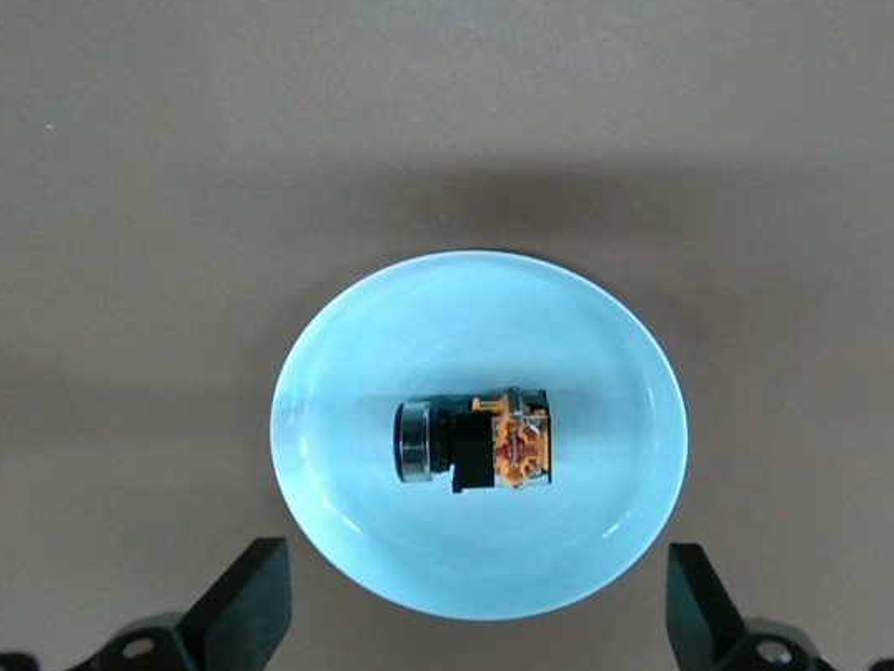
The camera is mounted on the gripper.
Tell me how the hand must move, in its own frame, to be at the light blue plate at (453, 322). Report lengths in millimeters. Go 20 millimeters left, 46 millimeters up and 126 millimeters forward.
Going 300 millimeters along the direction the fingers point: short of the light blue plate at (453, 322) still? no
